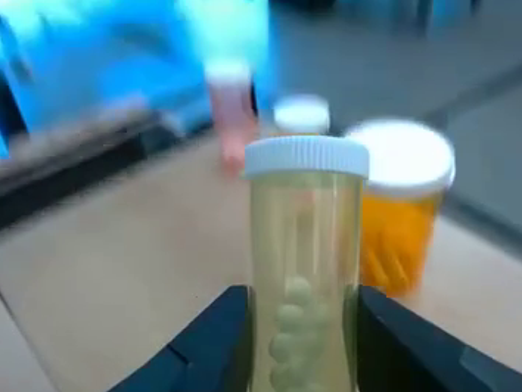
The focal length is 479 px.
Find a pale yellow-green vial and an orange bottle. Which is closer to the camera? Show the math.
Pale yellow-green vial: at (306, 264), depth ≈ 9.6 cm
Orange bottle: at (402, 218), depth ≈ 18.4 cm
Compare the depths: 9.6 < 18.4
Answer: pale yellow-green vial
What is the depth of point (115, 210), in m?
0.269
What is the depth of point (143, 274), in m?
0.229
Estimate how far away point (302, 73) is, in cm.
259.6
